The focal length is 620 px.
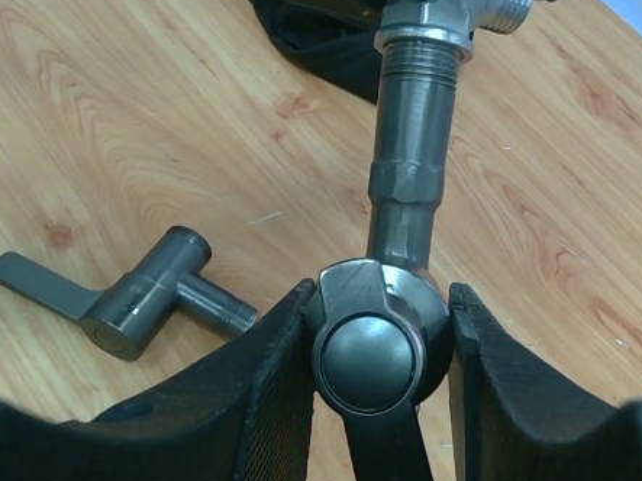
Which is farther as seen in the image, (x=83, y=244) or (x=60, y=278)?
(x=83, y=244)

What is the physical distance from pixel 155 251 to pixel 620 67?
480 mm

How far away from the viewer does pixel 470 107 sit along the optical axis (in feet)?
1.55

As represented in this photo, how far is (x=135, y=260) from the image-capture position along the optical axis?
0.33 metres

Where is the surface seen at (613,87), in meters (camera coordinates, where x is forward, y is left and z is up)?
(0.541, -0.272, 0.142)

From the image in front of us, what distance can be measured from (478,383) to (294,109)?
34.8 cm

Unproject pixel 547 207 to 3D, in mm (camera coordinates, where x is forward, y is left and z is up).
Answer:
(430, -163, 23)

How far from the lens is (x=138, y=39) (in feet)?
1.39

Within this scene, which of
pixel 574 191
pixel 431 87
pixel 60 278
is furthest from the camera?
pixel 574 191

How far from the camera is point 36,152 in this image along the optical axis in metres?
0.36

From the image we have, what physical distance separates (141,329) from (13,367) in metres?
0.06

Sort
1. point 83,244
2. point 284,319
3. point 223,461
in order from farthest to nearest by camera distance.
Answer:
point 83,244
point 284,319
point 223,461

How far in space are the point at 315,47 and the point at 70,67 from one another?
0.502ft

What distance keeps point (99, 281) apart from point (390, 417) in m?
0.23

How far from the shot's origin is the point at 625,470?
3.7 cm

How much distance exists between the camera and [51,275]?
0.989ft

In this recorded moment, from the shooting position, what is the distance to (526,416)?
70 mm

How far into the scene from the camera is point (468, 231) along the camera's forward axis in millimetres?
399

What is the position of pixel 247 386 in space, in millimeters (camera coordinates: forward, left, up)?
(89, 10, -20)

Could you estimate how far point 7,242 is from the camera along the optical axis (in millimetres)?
323

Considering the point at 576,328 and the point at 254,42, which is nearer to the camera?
the point at 576,328

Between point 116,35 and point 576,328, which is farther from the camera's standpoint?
point 116,35

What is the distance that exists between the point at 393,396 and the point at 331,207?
263 millimetres
